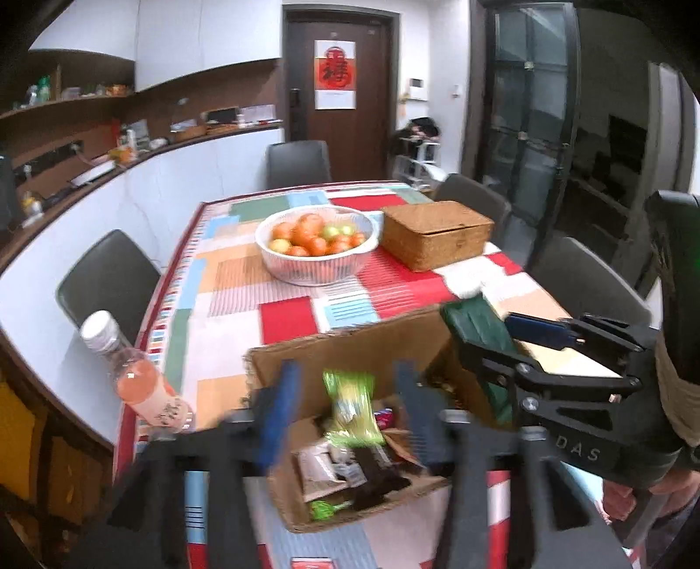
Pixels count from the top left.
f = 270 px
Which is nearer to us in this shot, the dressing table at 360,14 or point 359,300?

dressing table not visible

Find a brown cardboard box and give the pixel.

346,350

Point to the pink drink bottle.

140,380

